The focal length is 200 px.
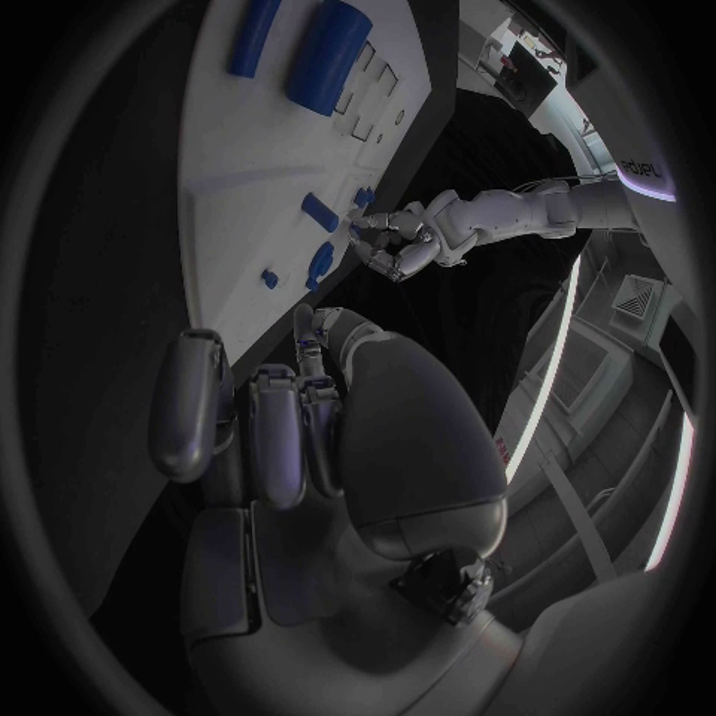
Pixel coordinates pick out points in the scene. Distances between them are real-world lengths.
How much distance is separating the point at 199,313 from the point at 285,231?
0.102 meters

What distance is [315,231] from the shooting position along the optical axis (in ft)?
0.798

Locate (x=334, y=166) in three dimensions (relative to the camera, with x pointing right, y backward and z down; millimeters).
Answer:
(-20, -186, -171)

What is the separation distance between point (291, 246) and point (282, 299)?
94 mm

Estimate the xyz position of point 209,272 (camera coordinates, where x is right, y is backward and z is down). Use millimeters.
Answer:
(-95, -110, -46)

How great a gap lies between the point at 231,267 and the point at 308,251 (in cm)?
15.2

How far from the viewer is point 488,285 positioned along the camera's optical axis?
35.71 inches

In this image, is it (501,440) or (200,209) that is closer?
(200,209)

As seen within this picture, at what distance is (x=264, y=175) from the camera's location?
0.112 meters

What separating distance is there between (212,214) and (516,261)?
143.9cm

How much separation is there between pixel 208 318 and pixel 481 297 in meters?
1.112

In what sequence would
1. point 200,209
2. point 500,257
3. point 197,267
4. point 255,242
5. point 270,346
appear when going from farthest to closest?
point 500,257 > point 270,346 > point 255,242 > point 197,267 > point 200,209

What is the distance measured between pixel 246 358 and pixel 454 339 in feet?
2.904

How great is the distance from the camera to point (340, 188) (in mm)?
233

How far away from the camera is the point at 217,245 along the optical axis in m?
0.104

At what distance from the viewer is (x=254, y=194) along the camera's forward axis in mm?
108

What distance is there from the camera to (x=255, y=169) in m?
0.105

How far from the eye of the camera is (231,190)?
89 mm

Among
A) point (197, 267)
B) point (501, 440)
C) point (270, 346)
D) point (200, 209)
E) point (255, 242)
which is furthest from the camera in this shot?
point (501, 440)

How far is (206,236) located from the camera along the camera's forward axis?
0.091m

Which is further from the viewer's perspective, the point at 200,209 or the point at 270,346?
the point at 270,346

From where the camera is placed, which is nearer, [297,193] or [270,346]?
[297,193]

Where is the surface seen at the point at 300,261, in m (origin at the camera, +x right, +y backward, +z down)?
(-0.073, -0.265, -0.108)
